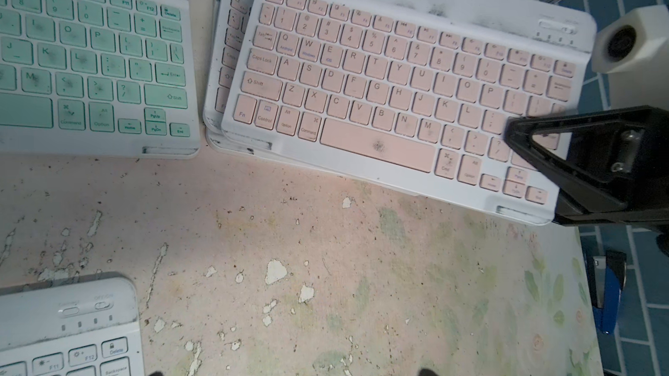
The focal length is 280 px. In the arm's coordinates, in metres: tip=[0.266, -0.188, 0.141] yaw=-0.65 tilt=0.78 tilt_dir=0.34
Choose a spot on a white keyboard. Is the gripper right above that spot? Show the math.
White keyboard: pixel (378, 90)
Spot straight below the gripper: (211, 307)
Offset right in the picture ≈ 0.101 m
Offset up in the picture ≈ 0.150 m
Picture right, in the arm's axes = (cos(yaw), sin(yaw)) = (cos(-0.65), sin(-0.65)) = (0.796, -0.605)
Picture up, in the arm's axes = (-sin(yaw), cos(yaw)) = (0.605, 0.796)
Move = offset right * picture right + offset up * picture up = 0.101 * (0.796, -0.605) + 0.150 * (0.605, 0.796) = (0.171, 0.058) m
Goal = tip + move = (0.266, -0.188) + (0.171, 0.058) = (0.437, -0.130) m
Length of the move = sqrt(0.171^2 + 0.058^2) = 0.181 m
Lined up (within 0.02 m)? 0.181 >= 0.02, so no
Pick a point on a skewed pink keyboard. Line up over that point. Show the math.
Skewed pink keyboard: pixel (403, 94)
Spot straight below the gripper: (211, 307)
Offset right in the picture ≈ 0.117 m
Offset up in the picture ≈ 0.147 m
Picture right, in the arm's axes = (cos(yaw), sin(yaw)) = (cos(-0.65), sin(-0.65)) = (0.796, -0.605)
Picture up, in the arm's axes = (-sin(yaw), cos(yaw)) = (0.605, 0.796)
Move = offset right * picture right + offset up * picture up = 0.117 * (0.796, -0.605) + 0.147 * (0.605, 0.796) = (0.182, 0.046) m
Goal = tip + move = (0.266, -0.188) + (0.182, 0.046) = (0.448, -0.142) m
Length of the move = sqrt(0.182^2 + 0.046^2) = 0.188 m
Lined up to begin with (within 0.02 m)? 0.188 >= 0.02, so no
